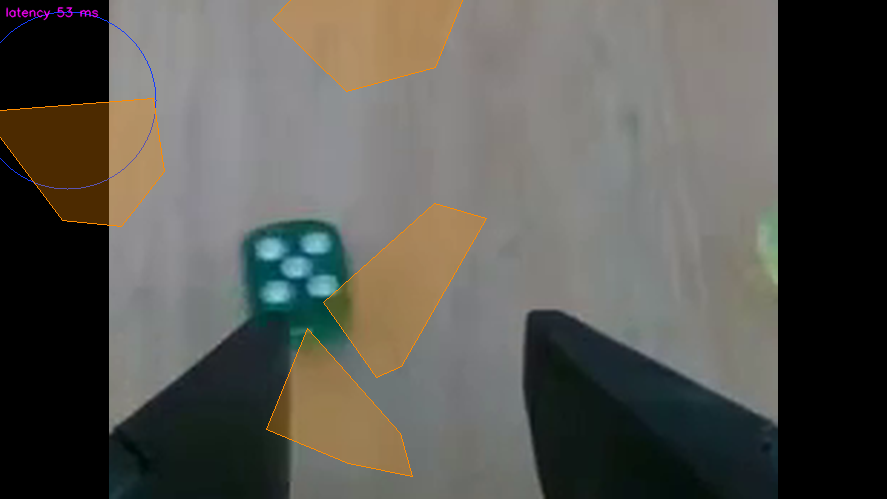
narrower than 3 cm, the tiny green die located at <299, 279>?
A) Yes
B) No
A) Yes
